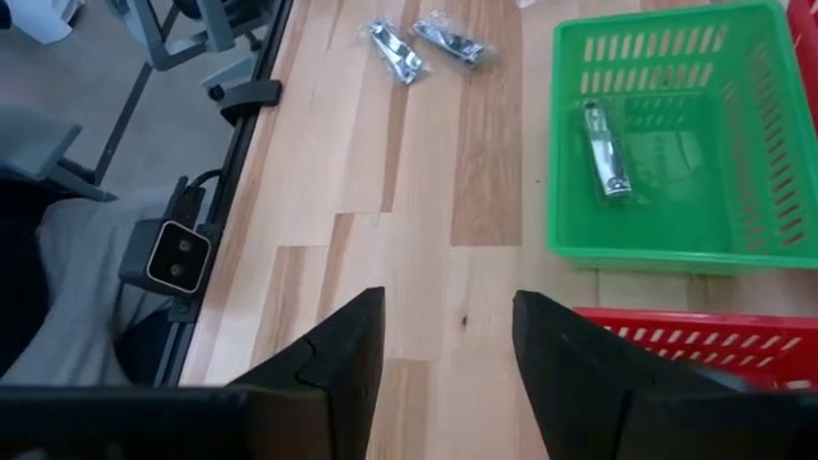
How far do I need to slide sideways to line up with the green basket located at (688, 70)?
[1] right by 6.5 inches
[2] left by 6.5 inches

1

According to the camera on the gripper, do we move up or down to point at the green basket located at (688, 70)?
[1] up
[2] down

1

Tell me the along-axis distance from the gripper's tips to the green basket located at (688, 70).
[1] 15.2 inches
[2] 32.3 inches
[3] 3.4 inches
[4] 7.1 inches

4

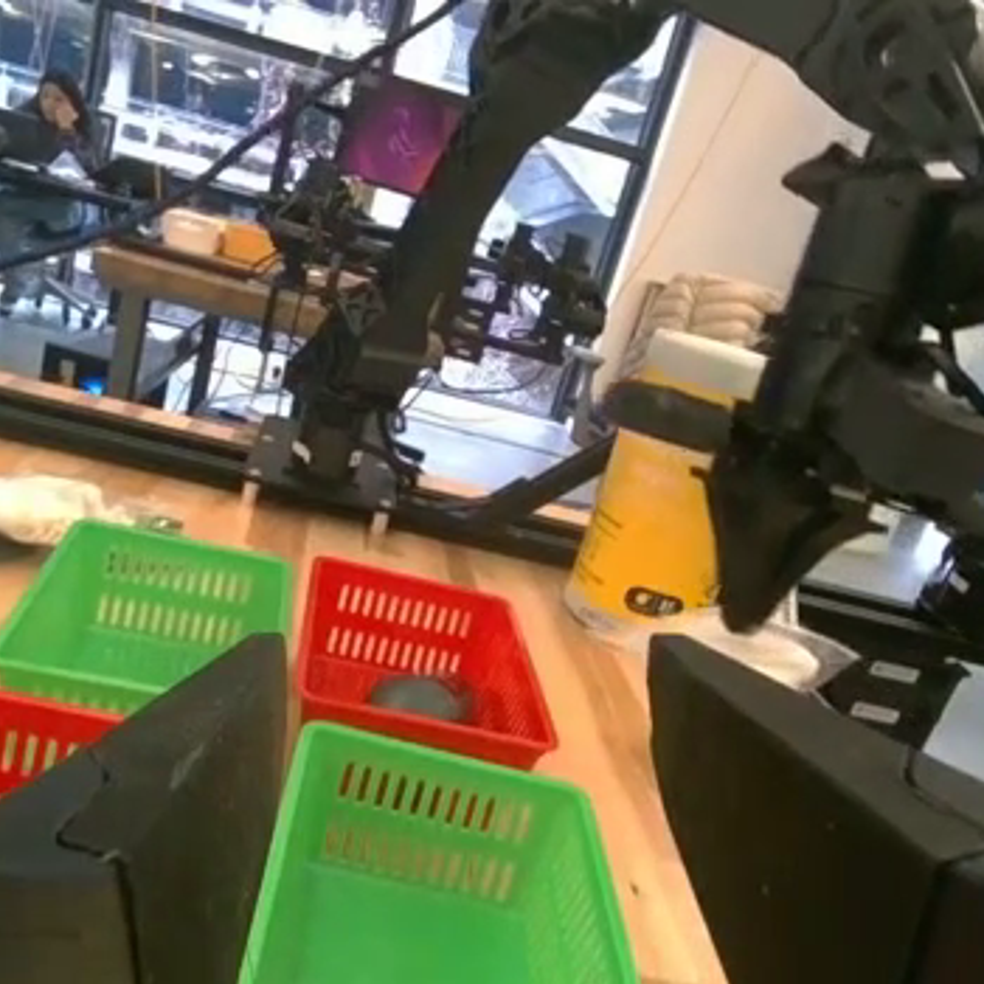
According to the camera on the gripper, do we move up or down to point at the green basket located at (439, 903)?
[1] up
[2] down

2

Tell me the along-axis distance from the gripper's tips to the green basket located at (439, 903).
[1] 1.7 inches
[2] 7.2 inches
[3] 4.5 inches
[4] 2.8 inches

2

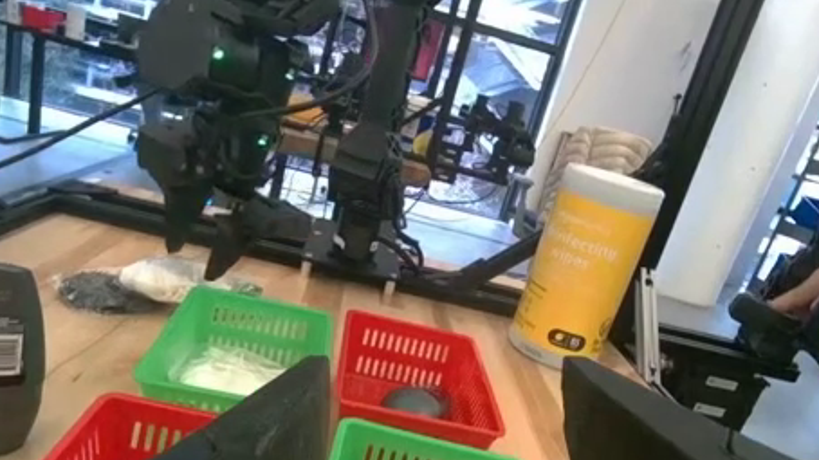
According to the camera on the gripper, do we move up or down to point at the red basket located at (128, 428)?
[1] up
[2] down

2

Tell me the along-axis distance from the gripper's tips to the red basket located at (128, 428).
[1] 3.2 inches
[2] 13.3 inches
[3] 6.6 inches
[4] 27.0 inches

3

